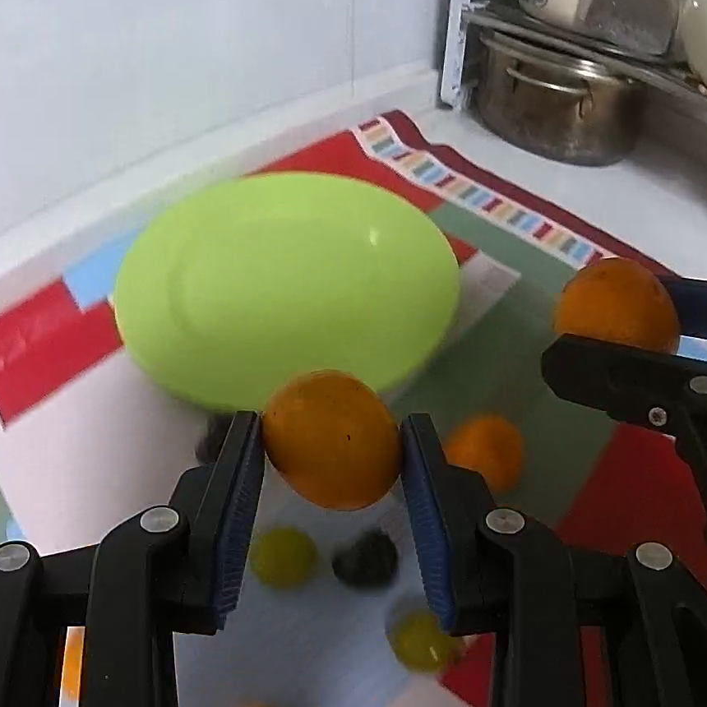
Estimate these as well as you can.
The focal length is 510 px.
If something is placed just right of the small orange at (330,436) in the picture, is it on the side of the small orange at (330,436) that faces the smaller orange fruit at (485,443)? yes
A rangefinder aimed at the small orange at (330,436) accidentally measured the smaller orange fruit at (485,443) instead. Is the resulting reading for the small orange at (330,436) too high or too low? too high
If a depth image from this camera shows near things brighter, would the small orange at (330,436) appear darker than the smaller orange fruit at (485,443)? no
